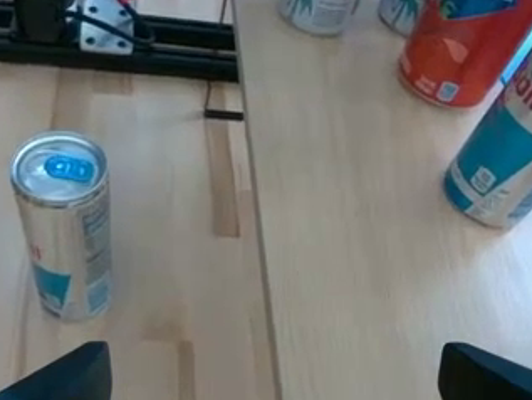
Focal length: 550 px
Q: After exchanging the two side halves of this picture, would the right half contain the slim can near (x=61, y=162)?
A: yes
Q: Suppose the slim can near (x=61, y=162) and a cup placed at the exact middle of the image trade positions. Which way does the cup travel, left or right?
A: left
